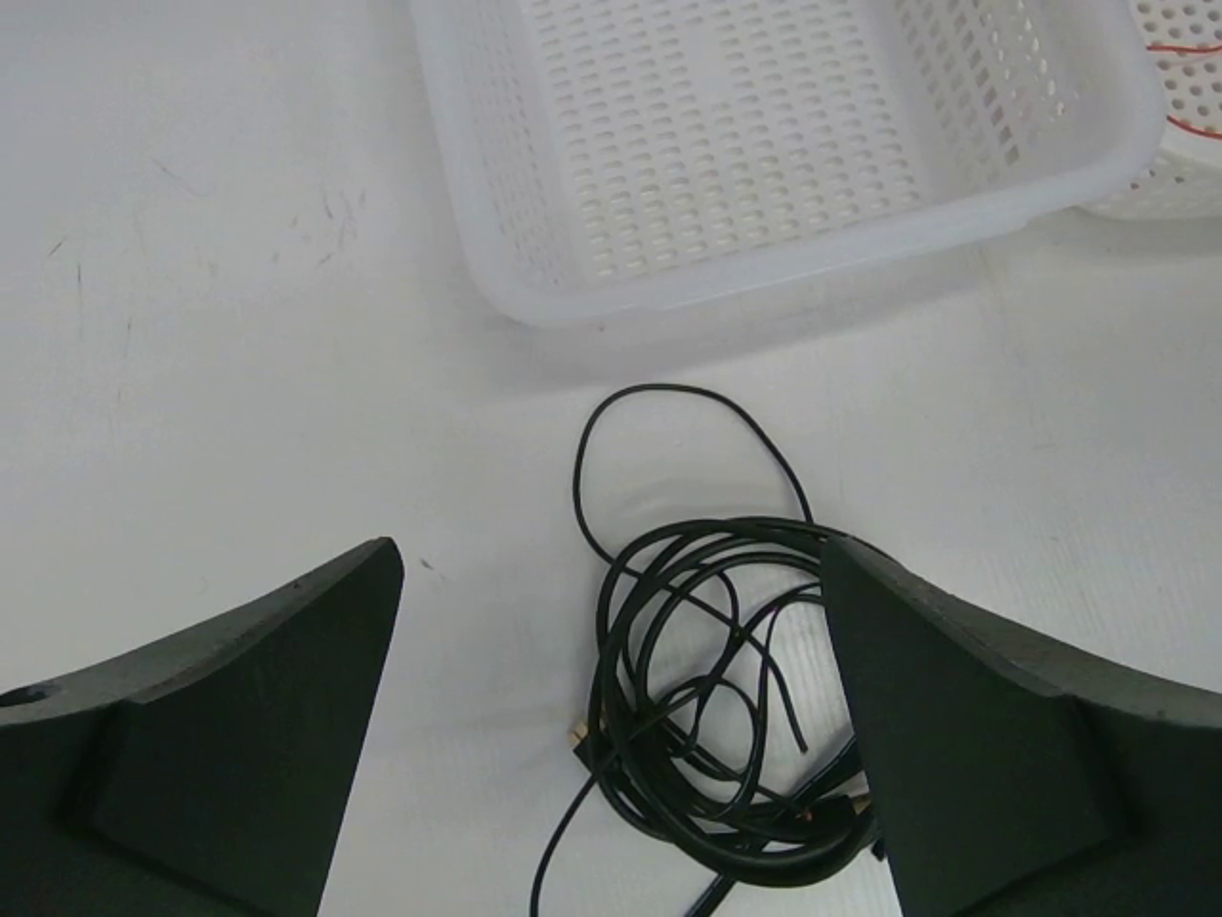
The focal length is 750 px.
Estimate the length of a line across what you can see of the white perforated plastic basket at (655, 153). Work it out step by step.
Actual size: about 26.2 cm
Opposite edges: (445, 161), (1148, 161)
Size in the image = 1148 - 445 = 703 px
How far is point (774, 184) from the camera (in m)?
0.39
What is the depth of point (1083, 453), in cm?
34.8
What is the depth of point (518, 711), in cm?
34.4
